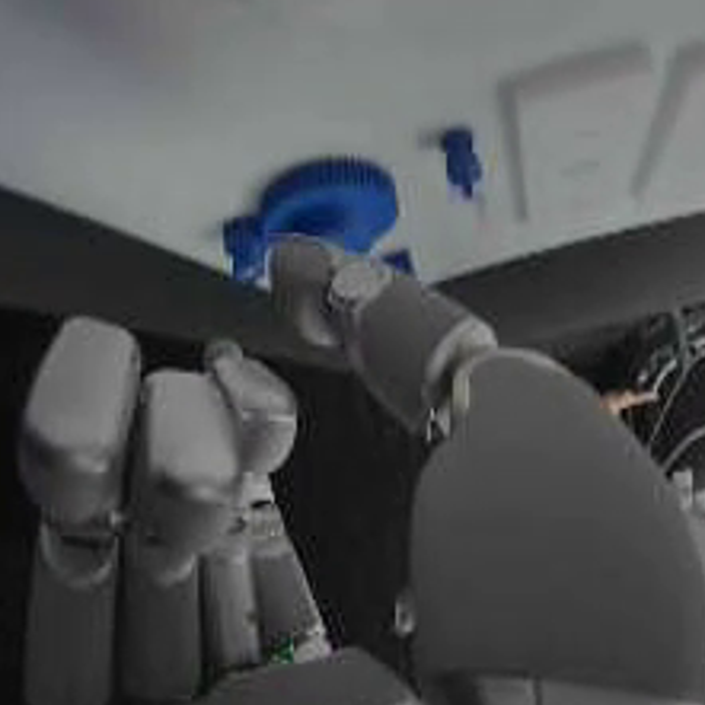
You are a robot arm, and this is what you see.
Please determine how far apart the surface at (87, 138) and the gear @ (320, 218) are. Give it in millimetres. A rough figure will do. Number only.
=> 91
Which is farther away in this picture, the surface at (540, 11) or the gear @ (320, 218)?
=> gear @ (320, 218)
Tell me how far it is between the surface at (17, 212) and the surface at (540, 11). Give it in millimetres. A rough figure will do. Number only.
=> 203
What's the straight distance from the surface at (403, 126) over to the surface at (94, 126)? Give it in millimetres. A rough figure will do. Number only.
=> 105
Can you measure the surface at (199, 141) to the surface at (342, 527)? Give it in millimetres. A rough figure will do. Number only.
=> 1257
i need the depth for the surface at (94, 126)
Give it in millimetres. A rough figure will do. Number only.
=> 114
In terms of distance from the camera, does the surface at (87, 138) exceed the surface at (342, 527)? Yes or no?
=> No.
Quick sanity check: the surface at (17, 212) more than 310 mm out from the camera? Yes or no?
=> No.
